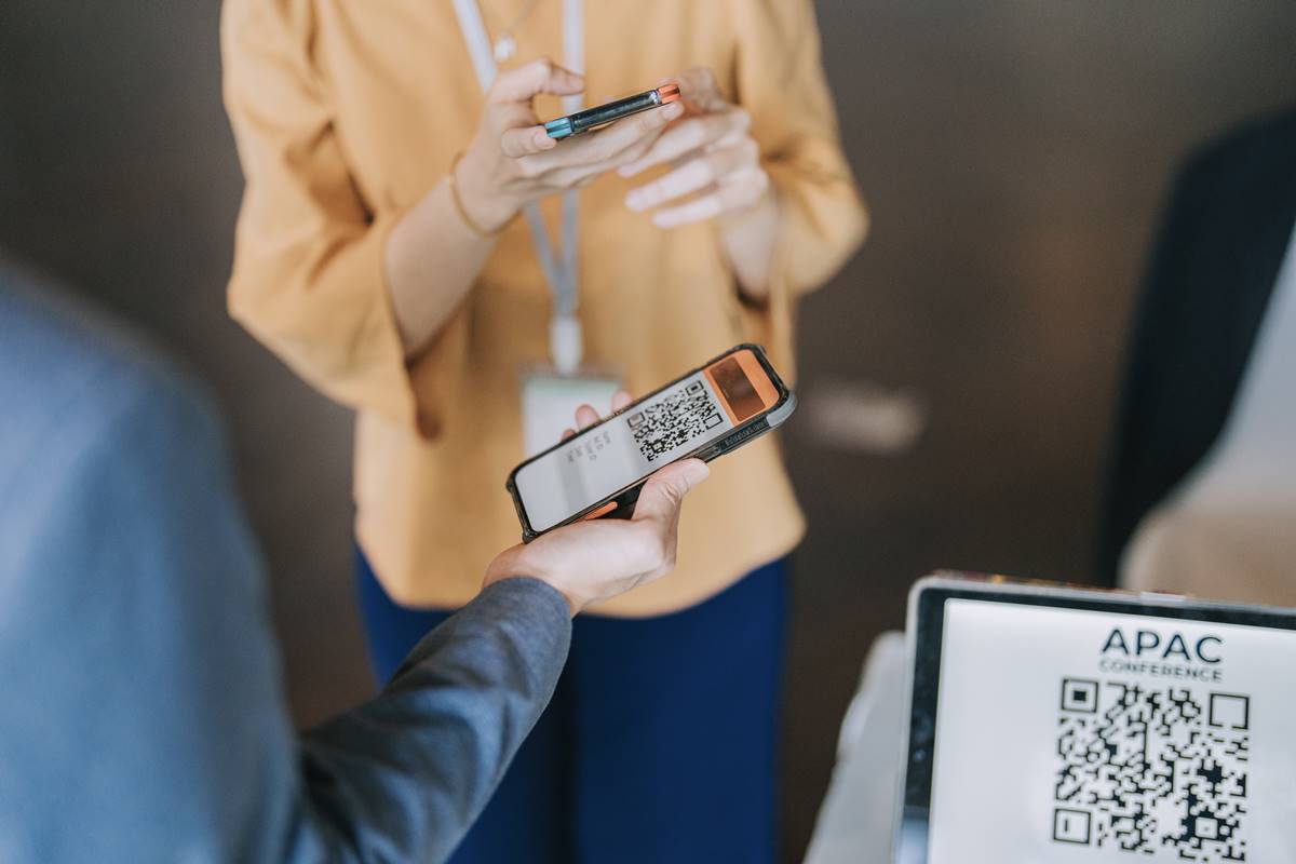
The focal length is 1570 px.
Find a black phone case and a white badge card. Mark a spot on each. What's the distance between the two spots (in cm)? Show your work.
Black phone case: at (701, 450), depth ≈ 78.6 cm
White badge card: at (559, 404), depth ≈ 92.3 cm
Difference across the image ≈ 8.3 cm
Depth difference = 92.3 - 78.6 = 13.7 cm
Total distance = √(difference across the image² + depth difference²) = √(8.3² + 13.7²) = 16.0 cm
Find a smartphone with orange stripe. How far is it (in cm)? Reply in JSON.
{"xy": [650, 441], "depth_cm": 79.7}
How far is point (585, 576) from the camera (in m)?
0.729
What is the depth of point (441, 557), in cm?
96.4
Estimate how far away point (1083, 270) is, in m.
1.192
